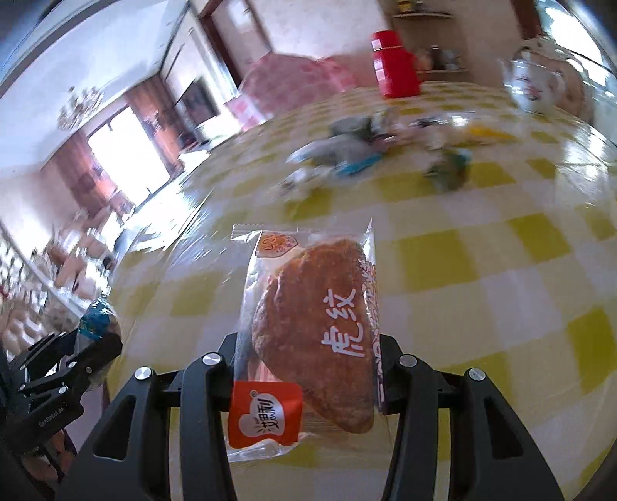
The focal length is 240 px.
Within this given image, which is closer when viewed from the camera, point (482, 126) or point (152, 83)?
point (482, 126)

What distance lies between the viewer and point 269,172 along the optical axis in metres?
0.39

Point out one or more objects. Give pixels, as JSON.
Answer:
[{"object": "clear-wrapped brown bread", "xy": [316, 328]}]

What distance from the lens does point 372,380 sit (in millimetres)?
73

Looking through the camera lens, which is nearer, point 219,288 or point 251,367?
point 251,367

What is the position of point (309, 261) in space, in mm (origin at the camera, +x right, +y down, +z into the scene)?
(0, 2, 102)

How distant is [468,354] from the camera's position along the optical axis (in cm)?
10.7

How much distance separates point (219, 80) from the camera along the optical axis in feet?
6.96

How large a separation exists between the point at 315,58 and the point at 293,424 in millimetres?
1779

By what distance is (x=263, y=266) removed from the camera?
0.346ft

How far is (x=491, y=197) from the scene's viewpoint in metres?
0.18

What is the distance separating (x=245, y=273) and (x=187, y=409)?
175 millimetres

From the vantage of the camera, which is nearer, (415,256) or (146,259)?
(415,256)

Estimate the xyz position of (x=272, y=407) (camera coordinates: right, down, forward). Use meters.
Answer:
(-0.012, 0.048, 0.063)

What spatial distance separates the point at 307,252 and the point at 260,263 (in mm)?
22

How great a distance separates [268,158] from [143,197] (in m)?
4.87

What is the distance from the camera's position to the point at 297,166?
1.209ft

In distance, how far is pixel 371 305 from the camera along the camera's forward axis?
0.09 metres
